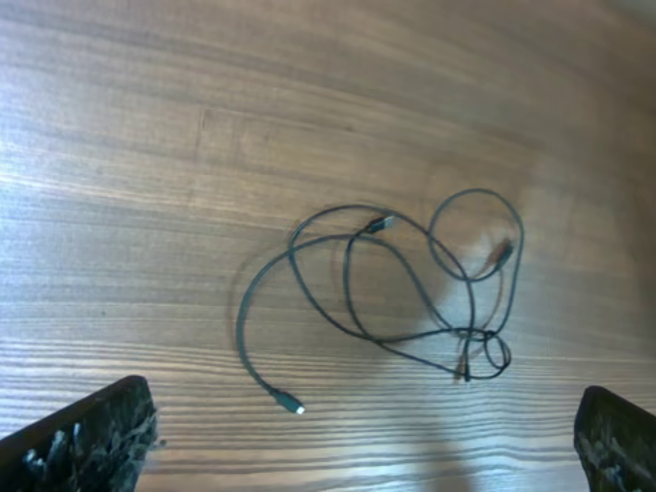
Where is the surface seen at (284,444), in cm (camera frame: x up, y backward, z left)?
(-20.0, -45.0, 4.2)

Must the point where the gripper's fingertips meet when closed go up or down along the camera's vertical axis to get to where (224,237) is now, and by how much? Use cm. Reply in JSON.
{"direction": "up", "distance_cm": 4.2}

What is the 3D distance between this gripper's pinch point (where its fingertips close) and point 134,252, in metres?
0.362

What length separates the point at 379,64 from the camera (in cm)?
48.4

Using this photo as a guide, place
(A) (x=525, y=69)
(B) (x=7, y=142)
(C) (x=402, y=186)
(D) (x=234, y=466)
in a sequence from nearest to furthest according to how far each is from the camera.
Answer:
(B) (x=7, y=142) → (D) (x=234, y=466) → (C) (x=402, y=186) → (A) (x=525, y=69)

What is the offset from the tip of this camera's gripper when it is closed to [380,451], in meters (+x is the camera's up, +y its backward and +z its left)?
(-0.193, -0.388, -0.050)

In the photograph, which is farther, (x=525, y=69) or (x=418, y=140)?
(x=525, y=69)

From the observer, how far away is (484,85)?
0.527m

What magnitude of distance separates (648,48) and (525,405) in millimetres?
561

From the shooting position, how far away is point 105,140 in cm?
40.2

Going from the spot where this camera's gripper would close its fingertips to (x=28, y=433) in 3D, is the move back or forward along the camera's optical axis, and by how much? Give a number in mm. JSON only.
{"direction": "back", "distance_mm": 24}

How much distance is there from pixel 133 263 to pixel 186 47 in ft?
0.668

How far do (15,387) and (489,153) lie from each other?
52.8 cm

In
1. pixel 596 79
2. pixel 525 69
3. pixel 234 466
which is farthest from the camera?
pixel 596 79

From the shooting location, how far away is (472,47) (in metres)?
0.522

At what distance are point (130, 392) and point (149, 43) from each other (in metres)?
0.403

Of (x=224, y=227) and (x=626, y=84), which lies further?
(x=626, y=84)

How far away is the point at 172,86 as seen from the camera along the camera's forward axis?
418 mm

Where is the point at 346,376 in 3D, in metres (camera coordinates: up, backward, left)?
(-0.139, -0.471, -0.020)

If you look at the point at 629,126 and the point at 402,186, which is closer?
the point at 402,186

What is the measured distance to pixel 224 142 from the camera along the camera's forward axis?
43.3cm

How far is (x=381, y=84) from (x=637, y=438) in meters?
0.465

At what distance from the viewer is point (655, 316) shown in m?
0.628

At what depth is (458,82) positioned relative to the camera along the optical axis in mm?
516

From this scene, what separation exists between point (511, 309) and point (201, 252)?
14.76 inches

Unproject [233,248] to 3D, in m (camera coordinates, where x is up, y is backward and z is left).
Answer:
(-0.002, -0.435, 0.090)

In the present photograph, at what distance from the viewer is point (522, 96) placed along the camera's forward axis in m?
0.547
